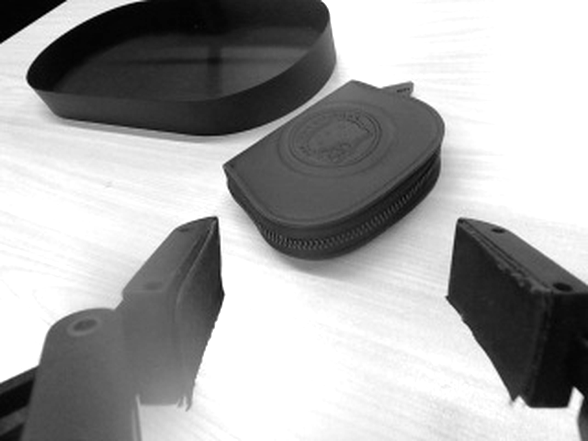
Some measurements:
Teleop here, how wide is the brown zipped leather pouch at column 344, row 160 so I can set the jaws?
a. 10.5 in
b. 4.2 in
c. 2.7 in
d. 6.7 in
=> b
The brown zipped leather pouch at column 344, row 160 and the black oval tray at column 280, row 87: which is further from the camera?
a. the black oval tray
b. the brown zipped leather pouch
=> a
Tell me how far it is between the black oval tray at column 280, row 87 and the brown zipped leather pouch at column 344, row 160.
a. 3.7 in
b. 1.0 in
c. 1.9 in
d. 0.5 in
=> a
